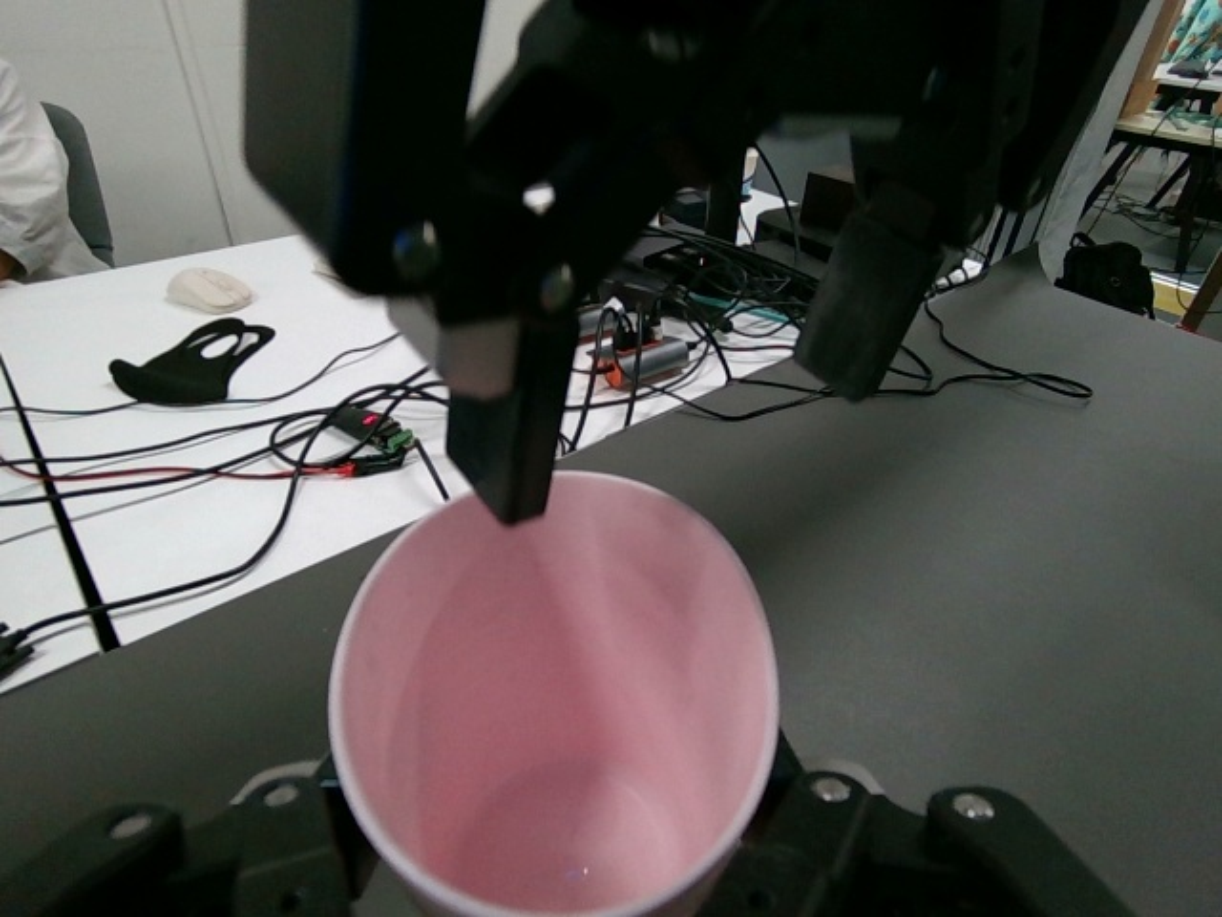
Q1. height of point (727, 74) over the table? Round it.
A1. 14 inches.

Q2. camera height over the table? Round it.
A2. 15 inches.

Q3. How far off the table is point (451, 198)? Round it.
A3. 14 inches.

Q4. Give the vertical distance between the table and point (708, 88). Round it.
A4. 14 inches.

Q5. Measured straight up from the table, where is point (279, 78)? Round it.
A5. 14 inches.

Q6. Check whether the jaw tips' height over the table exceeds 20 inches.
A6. No.

